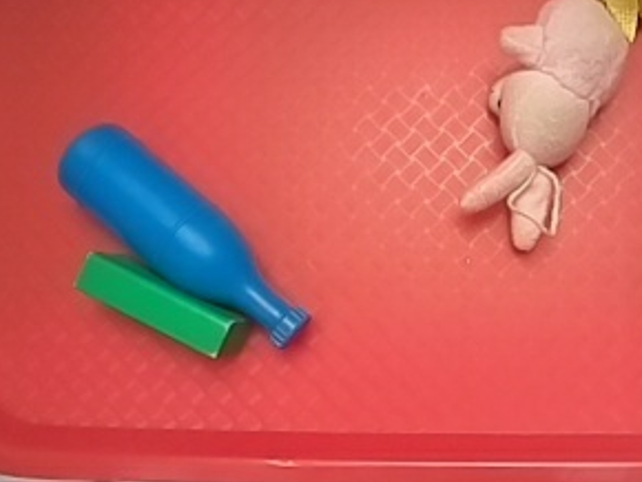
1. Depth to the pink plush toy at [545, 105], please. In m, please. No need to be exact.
0.29 m.
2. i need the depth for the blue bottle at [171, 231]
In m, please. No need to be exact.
Roughly 0.30 m from the viewpoint.
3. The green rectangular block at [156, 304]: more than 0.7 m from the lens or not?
no
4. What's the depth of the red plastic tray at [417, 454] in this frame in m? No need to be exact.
It's about 0.29 m away.
